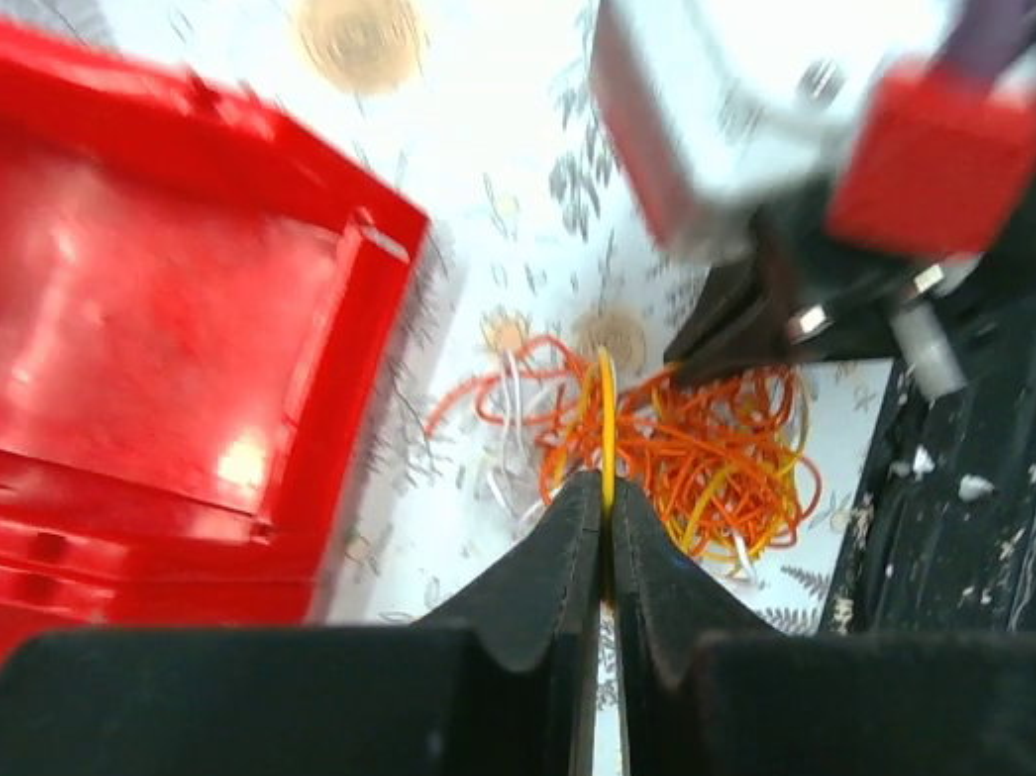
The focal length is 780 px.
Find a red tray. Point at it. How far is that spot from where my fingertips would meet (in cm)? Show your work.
Where the fingertips would meet: at (607, 495), depth ≈ 14.9 cm
Red tray: at (205, 270), depth ≈ 25.6 cm
Ahead = object depth - fingertip depth = 25.6 - 14.9 = 10.7 cm
Right of the fingertips ≈ -13.5 cm
Down from the fingertips ≈ -6.1 cm
Total distance = √(ahead² + right² + down²) = √(10.7² + (-13.5)² + (-6.1)²) = 18.3 cm
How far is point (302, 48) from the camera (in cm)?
26.6
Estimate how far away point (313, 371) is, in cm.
22.1
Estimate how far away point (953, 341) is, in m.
0.148
